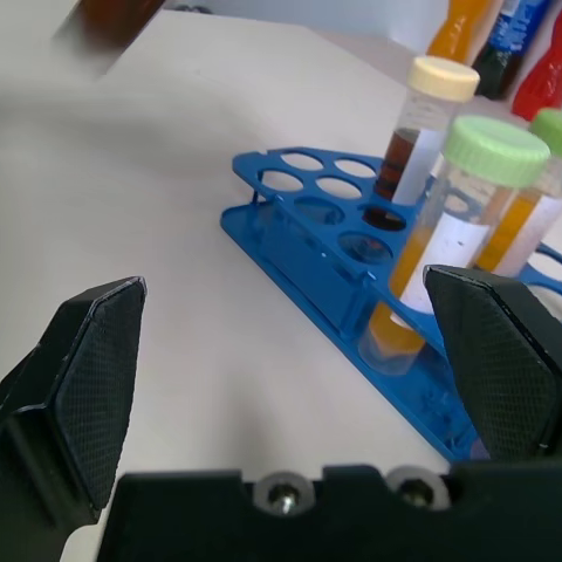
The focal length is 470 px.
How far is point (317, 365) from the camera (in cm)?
22.2
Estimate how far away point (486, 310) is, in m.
0.078
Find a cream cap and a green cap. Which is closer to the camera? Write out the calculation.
Cream cap: at (437, 76), depth ≈ 22.4 cm
Green cap: at (492, 149), depth ≈ 15.5 cm
Comparison: 15.5 < 22.4
Closer to the camera: green cap
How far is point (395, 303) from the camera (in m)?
0.201
